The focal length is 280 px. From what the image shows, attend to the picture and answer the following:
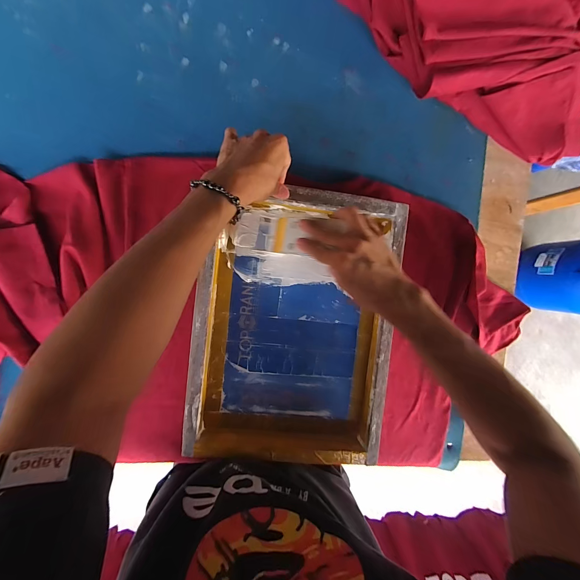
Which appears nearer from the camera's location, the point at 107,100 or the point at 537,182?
the point at 107,100

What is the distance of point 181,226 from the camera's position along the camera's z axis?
23.7 cm

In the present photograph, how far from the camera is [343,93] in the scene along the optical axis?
42.8cm

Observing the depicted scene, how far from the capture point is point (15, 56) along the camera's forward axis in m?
0.370

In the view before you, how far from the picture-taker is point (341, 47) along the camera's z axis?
420 millimetres

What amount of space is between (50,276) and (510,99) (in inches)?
28.18

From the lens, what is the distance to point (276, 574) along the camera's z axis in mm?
219

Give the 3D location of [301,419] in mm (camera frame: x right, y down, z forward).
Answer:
(19, 211, 450)

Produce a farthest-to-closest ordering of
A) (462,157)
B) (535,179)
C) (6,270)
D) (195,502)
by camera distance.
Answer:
(535,179) → (462,157) → (6,270) → (195,502)

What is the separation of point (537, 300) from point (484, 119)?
1229mm

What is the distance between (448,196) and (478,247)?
0.328ft

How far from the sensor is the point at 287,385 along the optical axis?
443 millimetres

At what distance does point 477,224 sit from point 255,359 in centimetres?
43.4

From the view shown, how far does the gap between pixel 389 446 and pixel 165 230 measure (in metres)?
0.485

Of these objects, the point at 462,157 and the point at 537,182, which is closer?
the point at 462,157

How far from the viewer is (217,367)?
1.408ft

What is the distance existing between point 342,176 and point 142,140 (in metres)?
0.306

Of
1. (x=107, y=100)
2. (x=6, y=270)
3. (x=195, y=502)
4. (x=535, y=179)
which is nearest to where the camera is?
(x=195, y=502)

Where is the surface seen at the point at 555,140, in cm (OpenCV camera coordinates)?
(41.8, -23.5, 43.4)

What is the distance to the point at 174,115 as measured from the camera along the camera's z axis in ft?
1.317

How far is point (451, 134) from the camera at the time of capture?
451mm

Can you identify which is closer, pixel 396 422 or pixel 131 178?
pixel 131 178

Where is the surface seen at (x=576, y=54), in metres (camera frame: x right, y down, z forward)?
(0.404, -0.331, 0.388)
